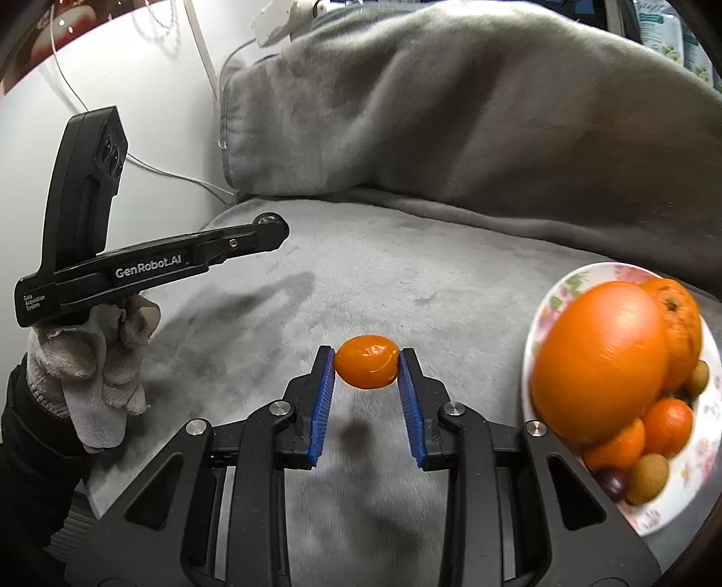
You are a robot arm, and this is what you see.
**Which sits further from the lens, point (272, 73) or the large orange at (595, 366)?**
Probably point (272, 73).

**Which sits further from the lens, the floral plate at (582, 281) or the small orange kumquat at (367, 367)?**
Probably the floral plate.

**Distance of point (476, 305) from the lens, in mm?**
I'd estimate 182 mm.

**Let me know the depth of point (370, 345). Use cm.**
Somewhere near 11.6 cm.

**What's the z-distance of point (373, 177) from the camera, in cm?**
Somewhere near 28.1 cm.

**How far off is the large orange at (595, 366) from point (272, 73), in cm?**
Just about 36.7 cm.

